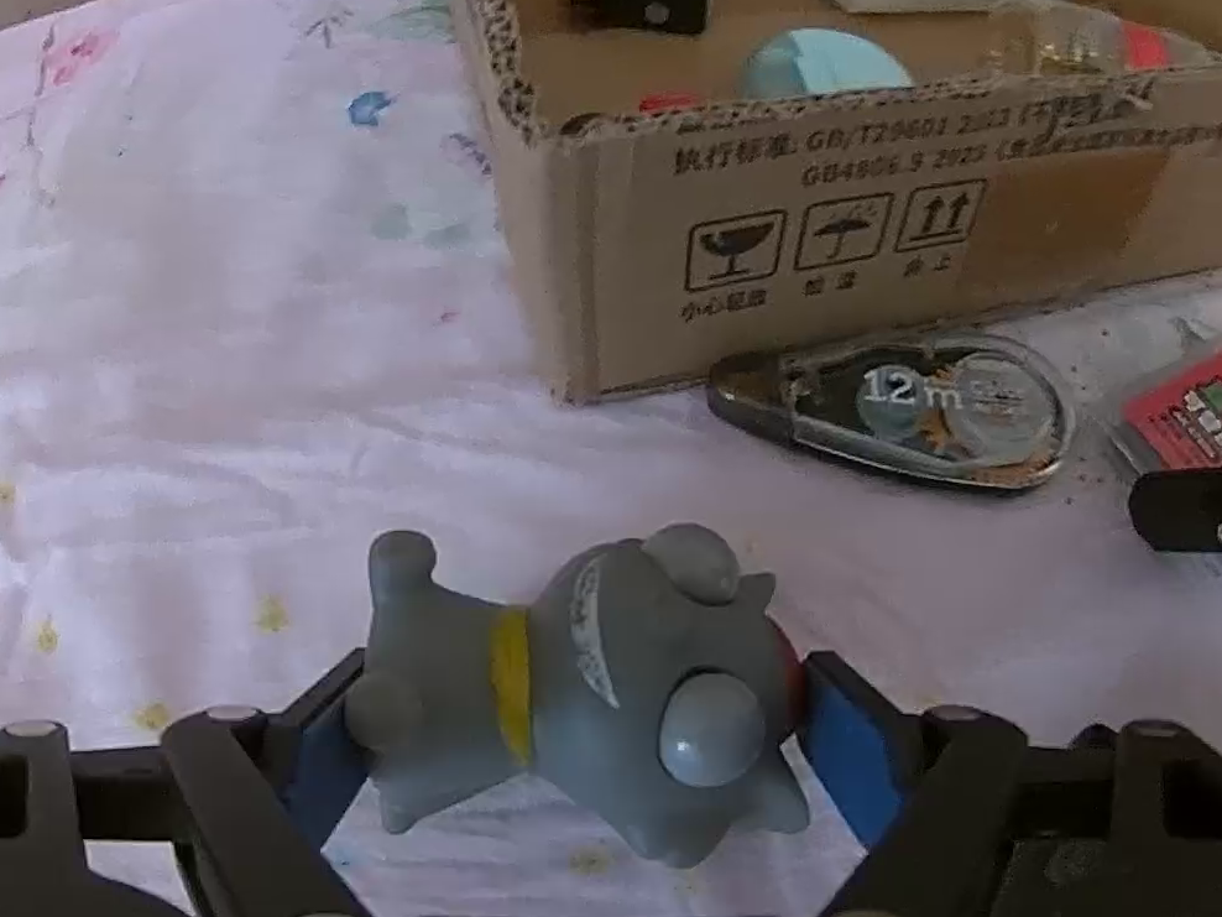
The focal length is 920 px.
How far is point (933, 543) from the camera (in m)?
0.188
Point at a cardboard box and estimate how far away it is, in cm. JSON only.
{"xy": [679, 240], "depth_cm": 16.9}
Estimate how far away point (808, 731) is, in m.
0.133
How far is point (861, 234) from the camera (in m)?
0.180
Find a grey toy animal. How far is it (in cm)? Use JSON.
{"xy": [645, 681], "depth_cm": 12.5}
